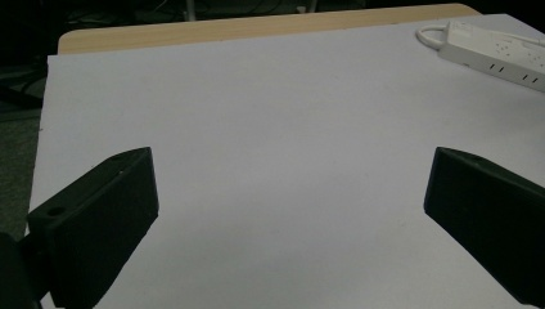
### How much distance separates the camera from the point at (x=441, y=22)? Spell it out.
Four hundred ninety-two millimetres

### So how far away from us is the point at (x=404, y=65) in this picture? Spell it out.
Three hundred ninety-four millimetres

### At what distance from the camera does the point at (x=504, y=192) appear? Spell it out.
Sixty-six millimetres

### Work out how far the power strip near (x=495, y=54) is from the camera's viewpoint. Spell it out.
Three hundred ninety-three millimetres

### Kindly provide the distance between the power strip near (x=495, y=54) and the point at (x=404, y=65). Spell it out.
One hundred thirty-one millimetres

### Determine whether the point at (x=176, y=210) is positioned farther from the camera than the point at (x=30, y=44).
No

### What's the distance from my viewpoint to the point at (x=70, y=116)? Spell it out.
Two hundred sixty-three millimetres

